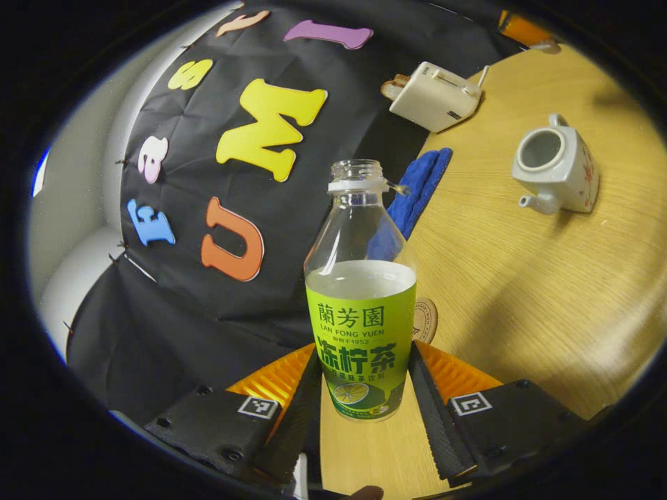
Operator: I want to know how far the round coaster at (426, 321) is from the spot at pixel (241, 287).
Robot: Approx. 77.1 cm.
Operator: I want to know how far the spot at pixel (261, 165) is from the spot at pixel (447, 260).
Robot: Approx. 63.4 cm.
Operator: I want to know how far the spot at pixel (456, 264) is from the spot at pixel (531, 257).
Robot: Approx. 12.2 cm.
